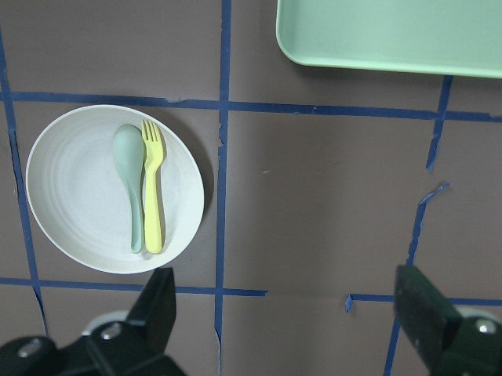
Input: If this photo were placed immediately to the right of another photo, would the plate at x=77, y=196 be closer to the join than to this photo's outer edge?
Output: Yes
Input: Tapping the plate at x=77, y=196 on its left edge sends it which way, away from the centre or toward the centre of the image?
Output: Toward the centre
